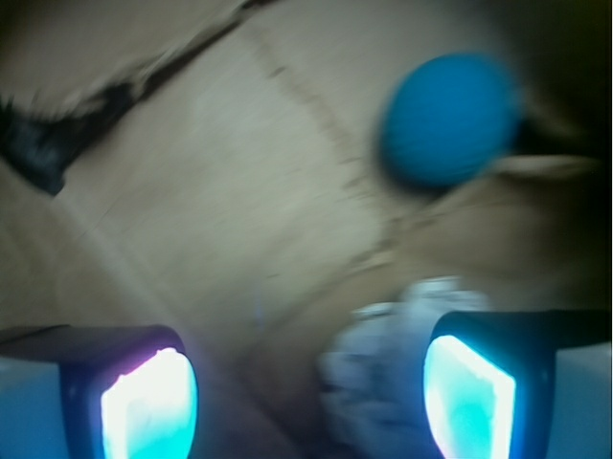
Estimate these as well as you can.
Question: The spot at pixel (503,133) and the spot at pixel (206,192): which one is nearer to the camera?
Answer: spot at pixel (503,133)

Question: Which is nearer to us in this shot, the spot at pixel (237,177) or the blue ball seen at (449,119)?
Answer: blue ball seen at (449,119)

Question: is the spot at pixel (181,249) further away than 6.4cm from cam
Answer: Yes

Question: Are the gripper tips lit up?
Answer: Yes, both tips are glowing brightly.

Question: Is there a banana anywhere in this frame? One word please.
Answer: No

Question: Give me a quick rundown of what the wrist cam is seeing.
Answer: The view looks down on creased, torn brown material that looks like cardboard or paper. A blue round object sits at the upper right, and something white and crumpled is at the lower right. Two gripper fingers with bright glowing tips come in at the bottom corners.

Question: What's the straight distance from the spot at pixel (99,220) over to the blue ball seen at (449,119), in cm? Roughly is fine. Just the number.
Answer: 13

